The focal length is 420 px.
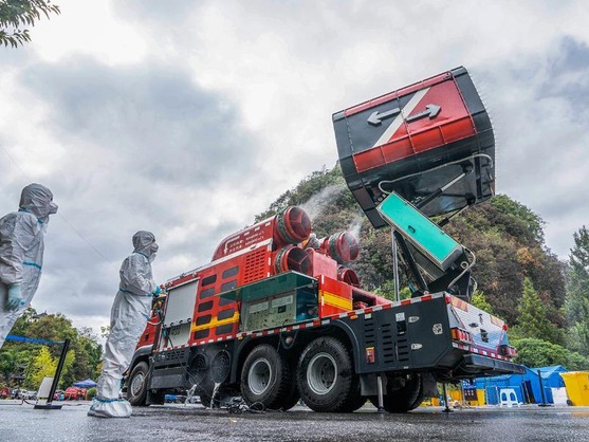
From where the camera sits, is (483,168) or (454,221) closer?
(483,168)

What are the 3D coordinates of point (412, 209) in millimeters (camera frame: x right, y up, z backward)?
(1909, 181, -6546)

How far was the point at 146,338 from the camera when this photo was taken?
9.65m

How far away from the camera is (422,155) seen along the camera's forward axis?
648 centimetres

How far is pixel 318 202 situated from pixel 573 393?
30960mm

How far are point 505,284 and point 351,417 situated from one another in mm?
30957

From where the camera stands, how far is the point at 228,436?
2.45 meters

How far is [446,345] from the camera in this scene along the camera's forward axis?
4690mm

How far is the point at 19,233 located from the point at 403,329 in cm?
415

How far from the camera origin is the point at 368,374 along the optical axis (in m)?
5.42

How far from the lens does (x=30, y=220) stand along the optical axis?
367 cm

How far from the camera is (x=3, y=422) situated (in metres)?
3.33

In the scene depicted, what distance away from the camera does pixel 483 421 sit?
13.1 feet

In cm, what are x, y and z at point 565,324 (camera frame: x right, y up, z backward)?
(2041, -775, -3002)

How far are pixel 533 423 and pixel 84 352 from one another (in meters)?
62.8

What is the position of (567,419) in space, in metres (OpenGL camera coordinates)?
(2.89, -2.09, -4.21)

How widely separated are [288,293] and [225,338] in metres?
1.57

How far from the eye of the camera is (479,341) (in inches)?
205

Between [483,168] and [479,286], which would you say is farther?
[479,286]

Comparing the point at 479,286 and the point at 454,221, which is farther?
the point at 454,221

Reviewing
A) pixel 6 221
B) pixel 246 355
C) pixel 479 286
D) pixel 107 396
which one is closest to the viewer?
pixel 6 221

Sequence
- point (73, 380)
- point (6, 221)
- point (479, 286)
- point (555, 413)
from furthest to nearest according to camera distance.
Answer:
1. point (73, 380)
2. point (479, 286)
3. point (555, 413)
4. point (6, 221)

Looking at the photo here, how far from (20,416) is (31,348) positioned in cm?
5614
